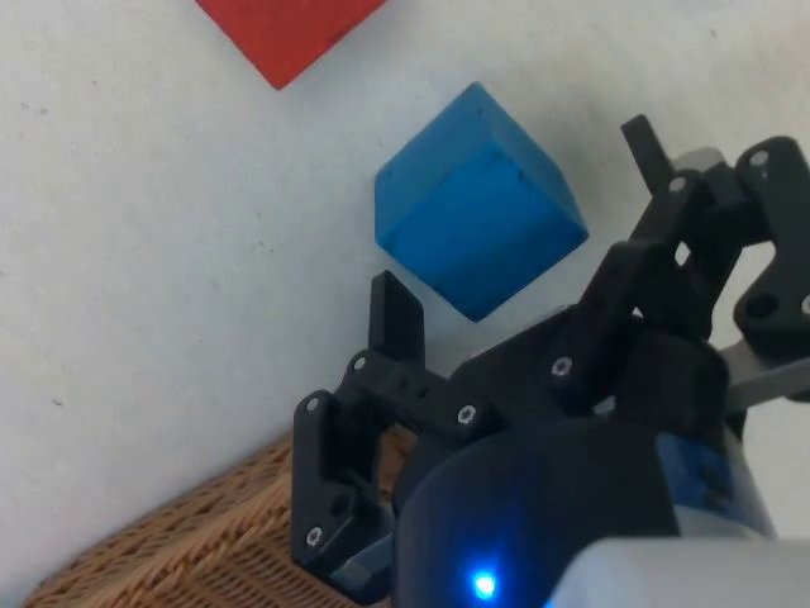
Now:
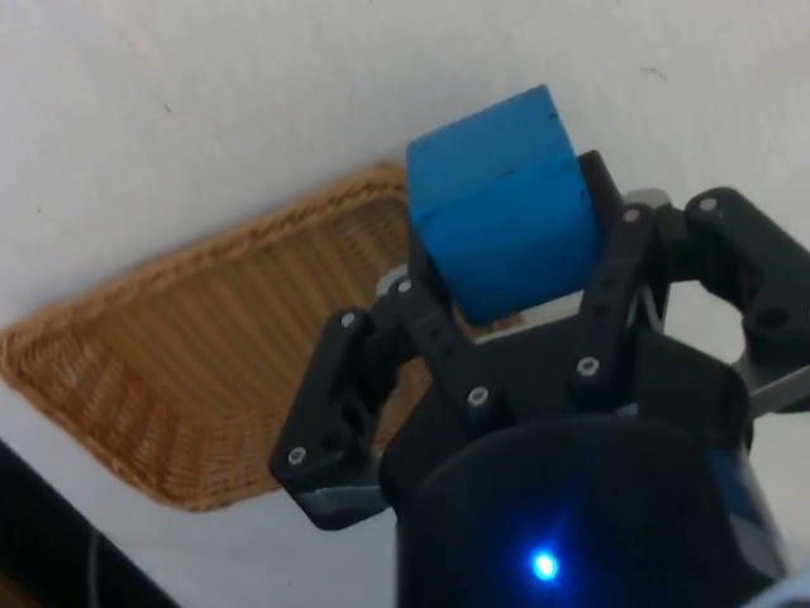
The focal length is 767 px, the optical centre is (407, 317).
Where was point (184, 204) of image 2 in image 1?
[109, 494]
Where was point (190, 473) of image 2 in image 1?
out of view
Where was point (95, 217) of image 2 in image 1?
[11, 525]
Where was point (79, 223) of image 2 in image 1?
out of view
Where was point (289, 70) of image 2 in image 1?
[191, 343]
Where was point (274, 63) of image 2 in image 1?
[171, 341]
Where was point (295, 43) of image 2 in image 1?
[190, 316]
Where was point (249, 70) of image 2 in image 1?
[144, 352]
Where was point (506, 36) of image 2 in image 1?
hidden
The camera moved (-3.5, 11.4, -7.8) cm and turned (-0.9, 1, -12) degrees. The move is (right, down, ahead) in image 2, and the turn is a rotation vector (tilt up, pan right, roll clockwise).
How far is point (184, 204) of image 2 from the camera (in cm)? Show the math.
In image 1: (109, 494)
Lens distortion: small
With the camera's turn undone = (109, 494) rotated by (0.9, -1, 12) degrees = (65, 415)
Parallax in y = 415 − 204 = 211 px
Pixels from centre = 415 − 317 = 98 px
Depth = (focal length × move down − pixels from centre × move ahead) ÷ parallax = (767 × 11.4 − 98 × (-7.8)) ÷ 211 = (8743.8 − (-764.4)) ÷ 211 = 9508.2 ÷ 211 = 45.1 cm
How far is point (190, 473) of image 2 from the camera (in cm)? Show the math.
In image 1: out of view, so can't triangulate
Estimated depth ≈ 54.7 cm
